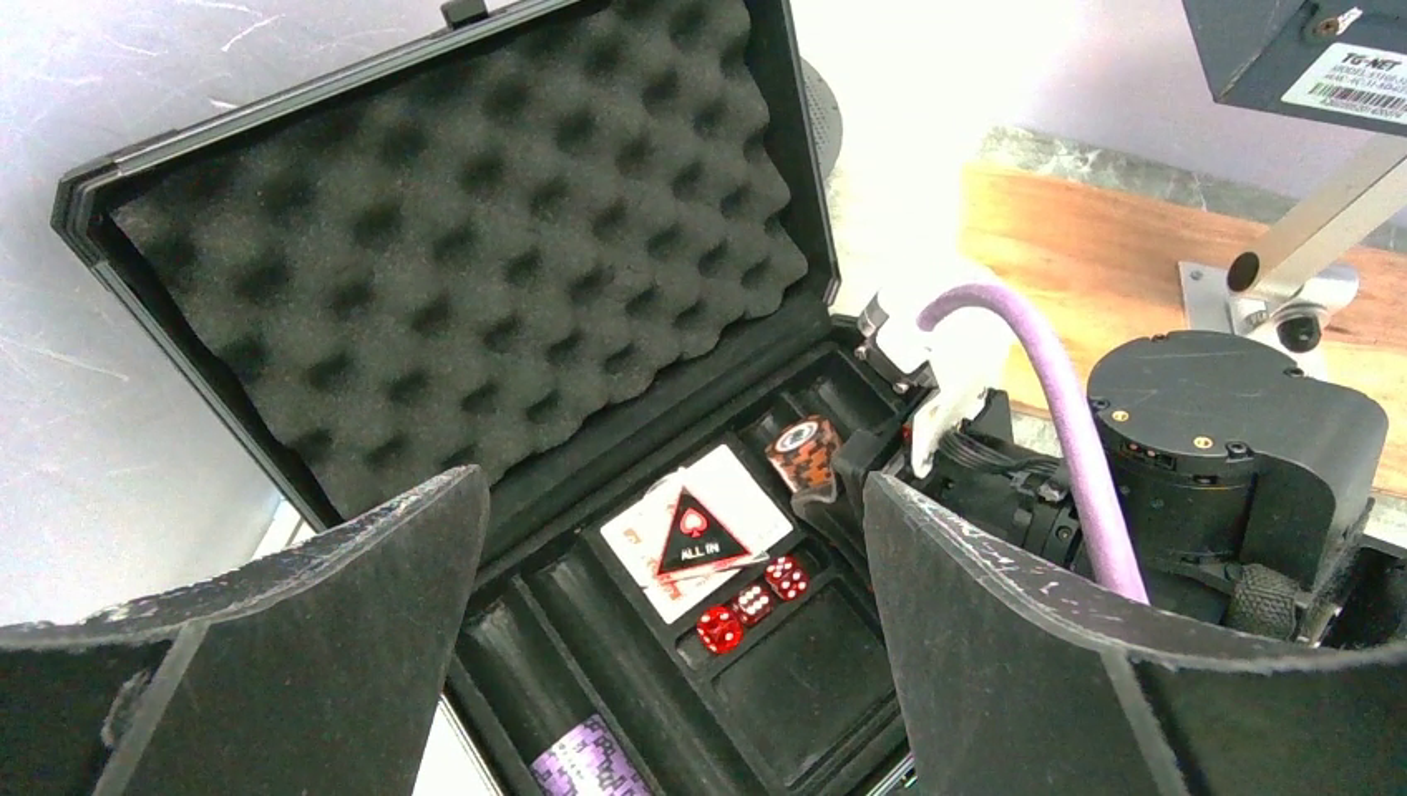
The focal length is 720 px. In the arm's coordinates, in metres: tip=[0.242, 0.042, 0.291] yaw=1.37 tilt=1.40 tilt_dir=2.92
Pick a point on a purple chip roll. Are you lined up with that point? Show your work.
Purple chip roll: at (593, 763)
Going straight down, the gripper lands at: (636, 679)
Gap right in the image: about -0.019 m
Gap up in the image: about -0.043 m
Image right, in the arm's axes = (cos(yaw), sin(yaw)) = (cos(1.37), sin(1.37)) = (0.199, 0.980)
Image up, in the arm's axes = (-sin(yaw), cos(yaw)) = (-0.980, 0.199)
Move = gap right * image right + gap up * image up = -0.019 * (0.199, 0.980) + (-0.043) * (-0.980, 0.199) = (0.038, -0.027) m
Target = tip + move = (0.242, 0.042) + (0.038, -0.027) = (0.280, 0.015) m
Length of the move = sqrt(0.038^2 + (-0.027)^2) = 0.047 m
Lined up (within 0.02 m)? 0.047 >= 0.02, so no
